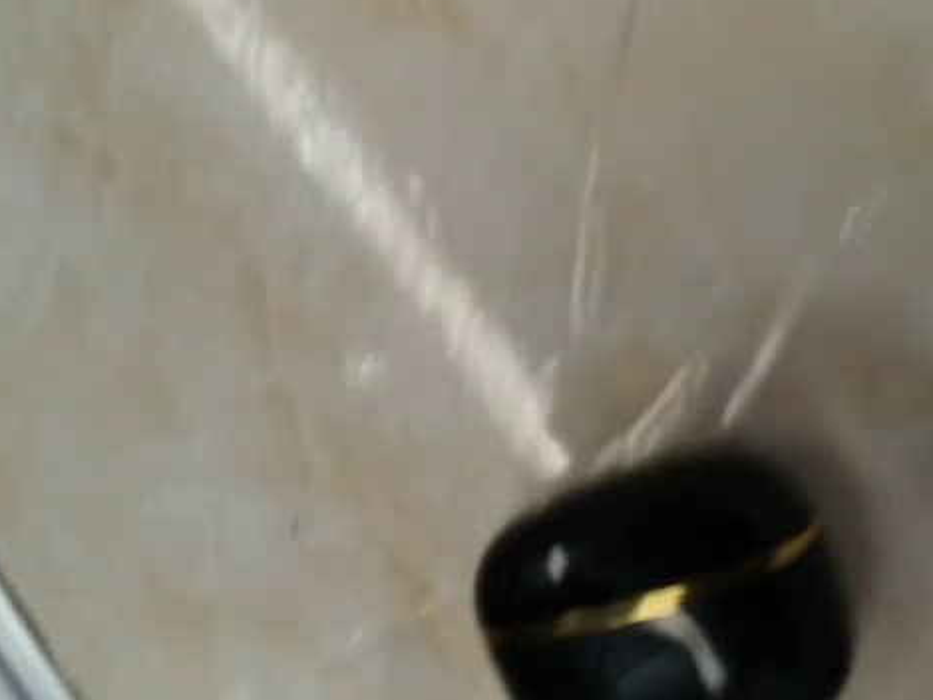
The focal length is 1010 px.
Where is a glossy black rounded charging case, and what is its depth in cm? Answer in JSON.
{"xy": [669, 597], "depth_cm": 13.1}
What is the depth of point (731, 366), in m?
0.149
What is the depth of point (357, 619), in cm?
17.7
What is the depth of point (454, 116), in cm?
16.0
